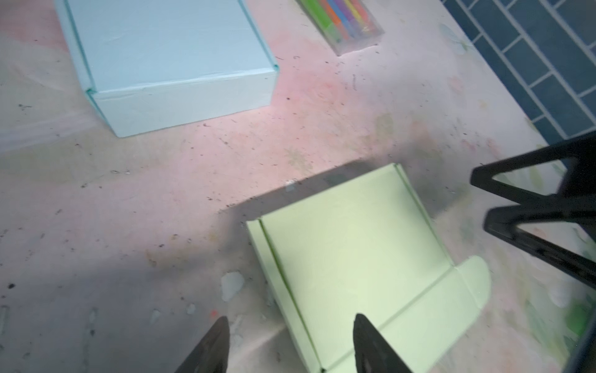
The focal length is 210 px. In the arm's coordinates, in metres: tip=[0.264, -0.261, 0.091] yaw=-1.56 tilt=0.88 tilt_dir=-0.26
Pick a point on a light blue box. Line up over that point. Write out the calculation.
Light blue box: at (174, 62)
Spot straight below the gripper: (255, 311)
Gap right in the image ~ -0.083 m
Gap up in the image ~ 0.177 m
Image right, in the arm's axes = (cos(yaw), sin(yaw)) = (cos(-1.56), sin(-1.56)) = (0.011, -1.000)
Image up, in the arm's axes = (-sin(yaw), cos(yaw)) = (1.000, 0.011)
Move = gap right * image right + gap up * image up = -0.083 * (0.011, -1.000) + 0.177 * (1.000, 0.011) = (0.176, 0.085) m
New position = tip + move = (0.264, -0.261) + (0.176, 0.085) = (0.440, -0.176) m
Length of the move = sqrt(0.176**2 + 0.085**2) = 0.195 m
Lined up to begin with (within 0.02 m)? 0.195 >= 0.02, so no
